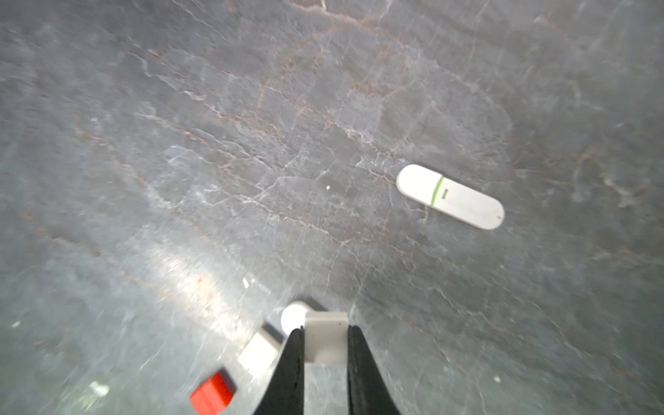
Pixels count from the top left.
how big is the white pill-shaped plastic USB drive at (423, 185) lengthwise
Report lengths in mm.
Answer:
61 mm.
